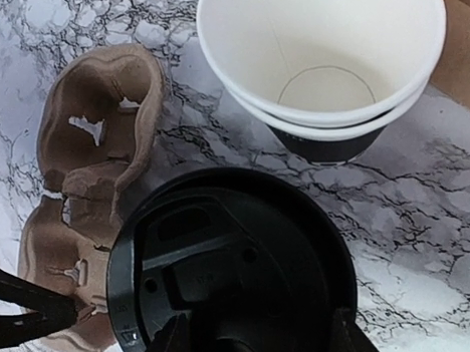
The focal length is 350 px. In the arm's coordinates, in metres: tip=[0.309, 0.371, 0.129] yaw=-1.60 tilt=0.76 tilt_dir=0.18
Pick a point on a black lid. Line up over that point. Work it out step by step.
Black lid: pixel (227, 247)
Spot straight below the gripper: (260, 330)
Offset right in the image ≈ -0.010 m
Offset up in the image ≈ 0.027 m
Image right, in the arm's axes = (cos(yaw), sin(yaw)) = (cos(-1.60), sin(-1.60)) = (-0.029, -1.000)
Image up, in the arm's axes = (-sin(yaw), cos(yaw)) = (1.000, -0.029)
Move = offset right * image right + offset up * image up = -0.010 * (-0.029, -1.000) + 0.027 * (1.000, -0.029) = (0.027, 0.009) m
Target = tip + move = (0.309, 0.371) + (0.027, 0.009) = (0.336, 0.380) m
Distance to move = sqrt(0.027^2 + 0.009^2) = 0.028 m
Already lined up (within 0.02 m)? 0.028 >= 0.02, so no
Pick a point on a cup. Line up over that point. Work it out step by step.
Cup: pixel (320, 16)
Spot straight below the gripper: (260, 330)
Offset right in the image ≈ 0.026 m
Offset up in the image ≈ 0.137 m
Image right, in the arm's axes = (cos(yaw), sin(yaw)) = (cos(-1.60), sin(-1.60)) = (-0.029, -1.000)
Image up, in the arm's axes = (-sin(yaw), cos(yaw)) = (1.000, -0.029)
Move = offset right * image right + offset up * image up = 0.026 * (-0.029, -1.000) + 0.137 * (1.000, -0.029) = (0.136, -0.030) m
Target = tip + move = (0.309, 0.371) + (0.136, -0.030) = (0.445, 0.341) m
Distance to move = sqrt(0.136^2 + (-0.030)^2) = 0.139 m
Already lined up (within 0.02 m)? 0.139 >= 0.02, so no
